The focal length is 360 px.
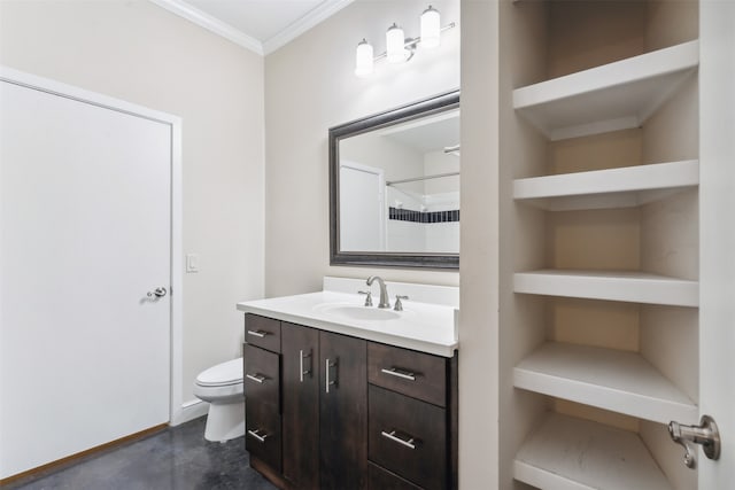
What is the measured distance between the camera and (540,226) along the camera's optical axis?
49.4 inches

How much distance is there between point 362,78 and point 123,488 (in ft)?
8.15

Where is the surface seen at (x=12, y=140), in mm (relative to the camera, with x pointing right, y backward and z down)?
(-1705, -1705, -501)

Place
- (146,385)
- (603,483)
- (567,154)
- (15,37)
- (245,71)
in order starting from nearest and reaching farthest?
(603,483) < (567,154) < (15,37) < (146,385) < (245,71)

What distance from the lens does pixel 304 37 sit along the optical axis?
245 cm

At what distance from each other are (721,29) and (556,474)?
1.07m

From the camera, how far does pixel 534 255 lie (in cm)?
119

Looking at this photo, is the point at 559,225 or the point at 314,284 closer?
the point at 559,225

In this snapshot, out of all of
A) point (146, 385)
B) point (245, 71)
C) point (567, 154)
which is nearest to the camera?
point (567, 154)

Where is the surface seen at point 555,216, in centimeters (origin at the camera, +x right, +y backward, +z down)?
(69, -131, -11)

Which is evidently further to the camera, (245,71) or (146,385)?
(245,71)

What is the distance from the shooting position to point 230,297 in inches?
101

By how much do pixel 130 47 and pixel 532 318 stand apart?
2.57 meters

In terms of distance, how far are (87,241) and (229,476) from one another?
57.5 inches

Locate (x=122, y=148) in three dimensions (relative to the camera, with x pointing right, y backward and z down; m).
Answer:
(-1.42, -2.06, -0.56)

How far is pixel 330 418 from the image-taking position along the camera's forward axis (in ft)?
4.68

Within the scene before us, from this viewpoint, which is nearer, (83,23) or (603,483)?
(603,483)

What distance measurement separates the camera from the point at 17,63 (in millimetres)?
1729

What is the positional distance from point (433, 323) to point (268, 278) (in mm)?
1692

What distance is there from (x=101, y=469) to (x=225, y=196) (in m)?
1.71

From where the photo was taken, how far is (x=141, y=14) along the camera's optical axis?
7.01 ft

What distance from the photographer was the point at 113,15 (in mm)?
2023

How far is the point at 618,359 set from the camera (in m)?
1.12
